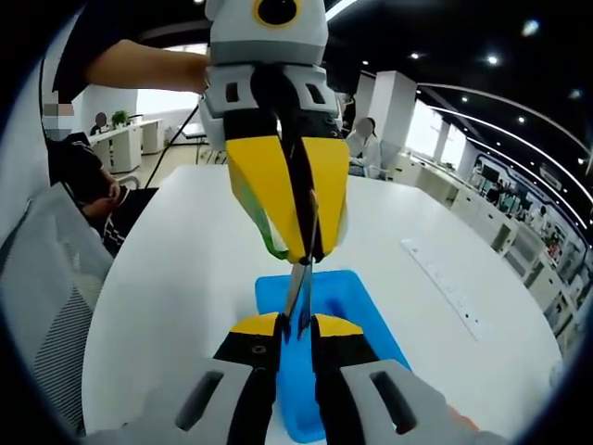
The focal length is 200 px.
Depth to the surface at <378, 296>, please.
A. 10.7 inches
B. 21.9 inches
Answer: A
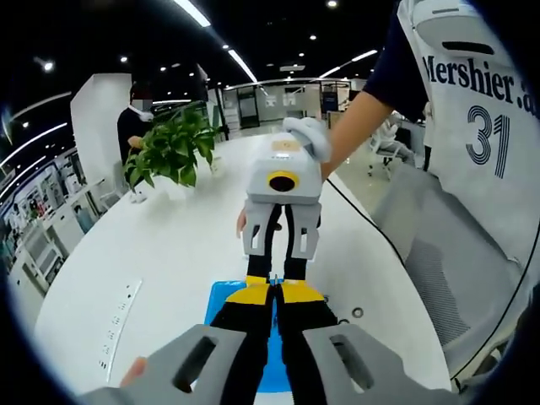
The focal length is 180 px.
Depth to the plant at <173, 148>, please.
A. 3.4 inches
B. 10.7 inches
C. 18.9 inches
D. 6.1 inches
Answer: C
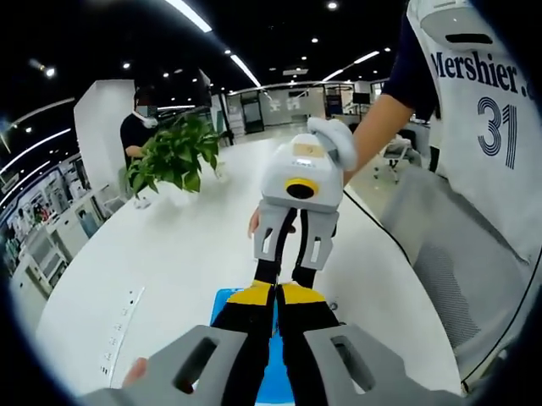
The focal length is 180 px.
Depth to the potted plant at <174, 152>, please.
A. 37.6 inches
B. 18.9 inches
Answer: B
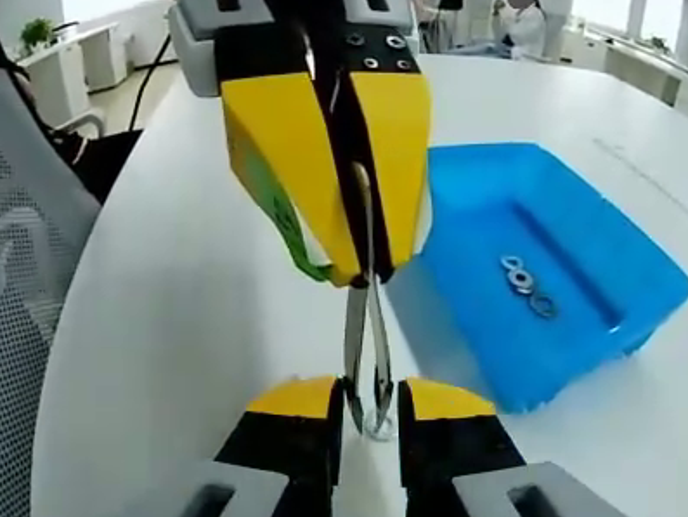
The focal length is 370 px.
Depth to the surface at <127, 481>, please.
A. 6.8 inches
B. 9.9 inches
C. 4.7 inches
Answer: C
